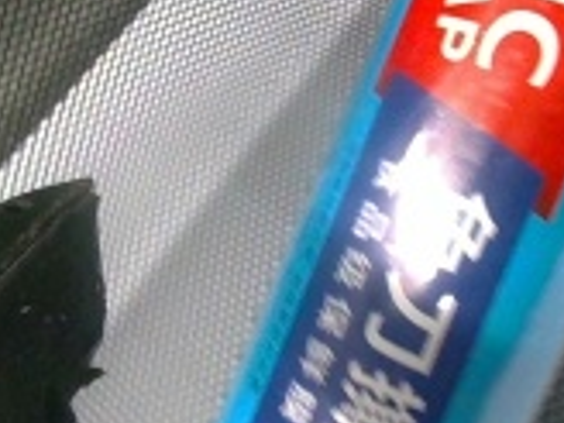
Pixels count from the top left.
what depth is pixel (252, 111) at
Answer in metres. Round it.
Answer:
0.29 m
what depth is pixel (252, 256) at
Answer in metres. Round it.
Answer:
0.27 m
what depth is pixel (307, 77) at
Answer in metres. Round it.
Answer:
0.29 m
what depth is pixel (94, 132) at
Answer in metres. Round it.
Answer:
0.31 m
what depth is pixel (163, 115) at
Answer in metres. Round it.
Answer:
0.31 m
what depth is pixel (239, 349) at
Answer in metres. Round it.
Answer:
0.26 m
